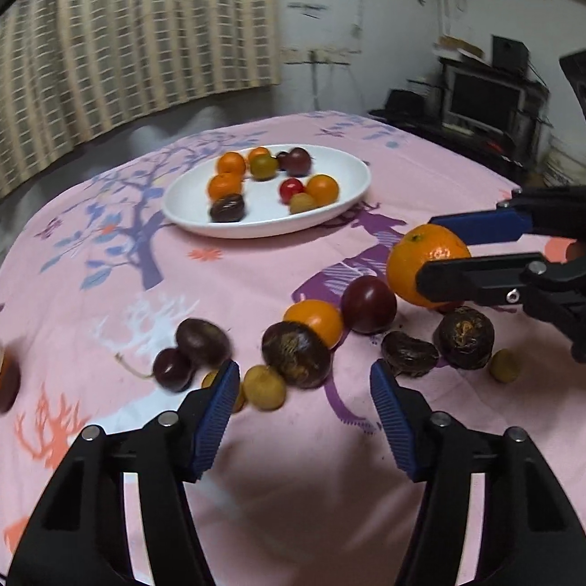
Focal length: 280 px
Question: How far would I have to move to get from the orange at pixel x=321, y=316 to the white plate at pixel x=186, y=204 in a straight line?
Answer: about 10 inches

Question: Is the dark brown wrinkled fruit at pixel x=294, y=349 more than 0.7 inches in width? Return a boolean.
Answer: true

